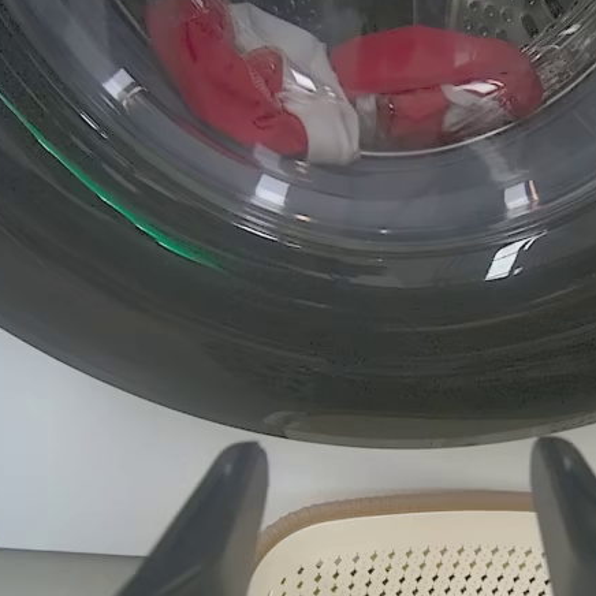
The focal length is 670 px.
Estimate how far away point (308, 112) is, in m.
0.322
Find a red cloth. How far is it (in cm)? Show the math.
Position in the image: (230, 84)
Edge pixels: (194, 112), (259, 48)
Size in pixels = sqrt((259 - 194)^2 + (112 - 48)^2) = 91 px
True size: about 4.3 cm
Distance from the camera = focal length * true size / size in pixels = 670 * 4.3 / 91 = 31.7 cm
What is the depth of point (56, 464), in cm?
39.6
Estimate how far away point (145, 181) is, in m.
0.306
